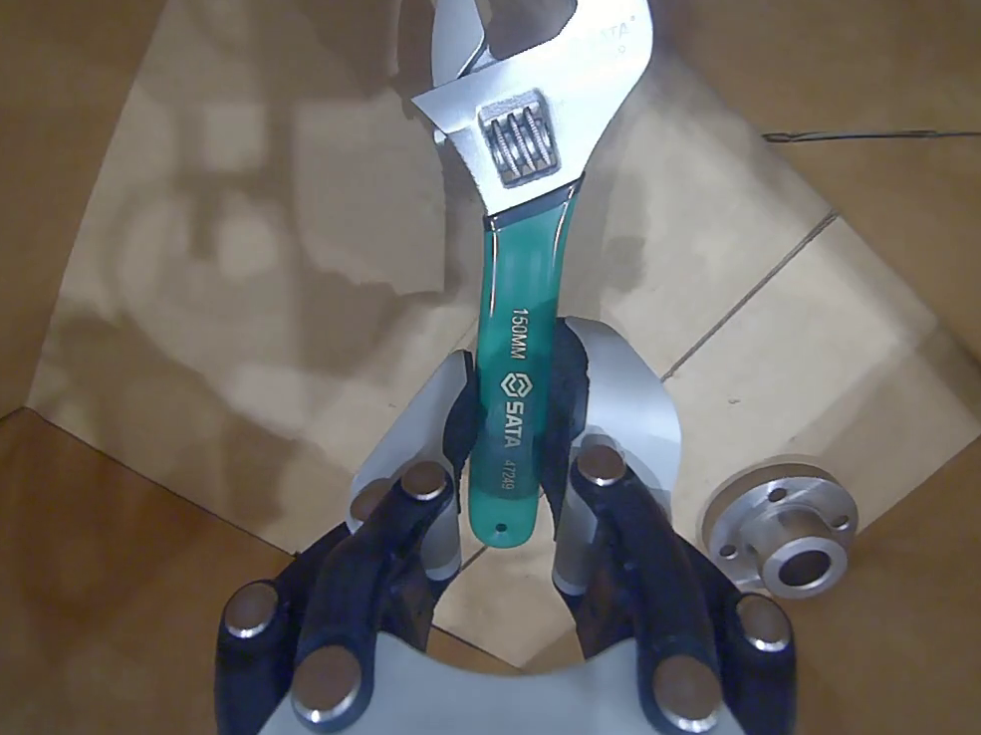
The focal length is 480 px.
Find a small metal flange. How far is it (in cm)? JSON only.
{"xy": [780, 539], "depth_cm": 16.1}
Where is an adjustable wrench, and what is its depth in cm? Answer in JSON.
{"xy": [538, 122], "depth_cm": 9.5}
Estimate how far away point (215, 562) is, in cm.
17.5
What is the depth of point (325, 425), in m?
0.17
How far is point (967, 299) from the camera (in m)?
0.11
